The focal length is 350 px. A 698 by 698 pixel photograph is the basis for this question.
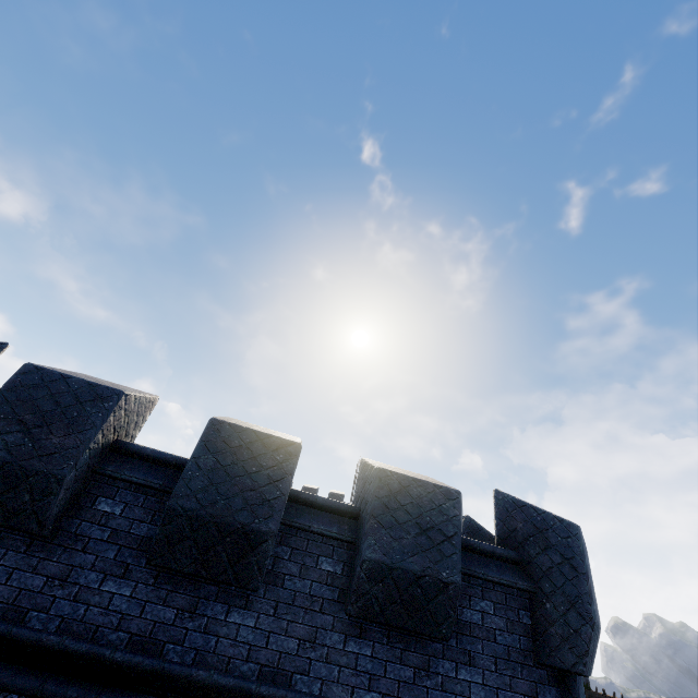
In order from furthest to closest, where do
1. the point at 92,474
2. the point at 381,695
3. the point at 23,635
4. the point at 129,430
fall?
1. the point at 129,430
2. the point at 92,474
3. the point at 381,695
4. the point at 23,635

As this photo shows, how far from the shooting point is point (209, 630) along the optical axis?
13.3ft

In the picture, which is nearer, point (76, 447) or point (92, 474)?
point (76, 447)

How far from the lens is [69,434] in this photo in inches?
171

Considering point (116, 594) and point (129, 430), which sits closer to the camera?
point (116, 594)

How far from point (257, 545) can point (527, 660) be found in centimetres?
394

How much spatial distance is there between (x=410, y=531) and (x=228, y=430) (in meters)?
2.85

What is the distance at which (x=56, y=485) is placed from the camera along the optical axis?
408 centimetres

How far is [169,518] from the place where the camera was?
418 centimetres

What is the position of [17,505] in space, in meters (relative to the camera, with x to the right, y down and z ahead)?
(-3.78, 1.79, 3.98)

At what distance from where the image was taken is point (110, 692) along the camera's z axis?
369 cm

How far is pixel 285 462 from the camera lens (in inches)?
189

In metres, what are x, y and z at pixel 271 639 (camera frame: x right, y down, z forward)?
(-0.93, 3.46, 4.16)

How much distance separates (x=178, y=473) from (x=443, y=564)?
382 cm

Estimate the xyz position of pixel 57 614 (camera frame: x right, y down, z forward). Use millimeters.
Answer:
(-3207, 2919, 3836)

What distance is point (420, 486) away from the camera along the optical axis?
16.8 feet

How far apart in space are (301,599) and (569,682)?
370 cm

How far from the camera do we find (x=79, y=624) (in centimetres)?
384

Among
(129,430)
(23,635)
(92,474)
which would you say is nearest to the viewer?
(23,635)

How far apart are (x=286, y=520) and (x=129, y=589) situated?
1.91 metres

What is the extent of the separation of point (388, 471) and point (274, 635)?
2394 millimetres

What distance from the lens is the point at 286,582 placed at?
450 centimetres

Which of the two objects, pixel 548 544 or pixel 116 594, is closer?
pixel 116 594
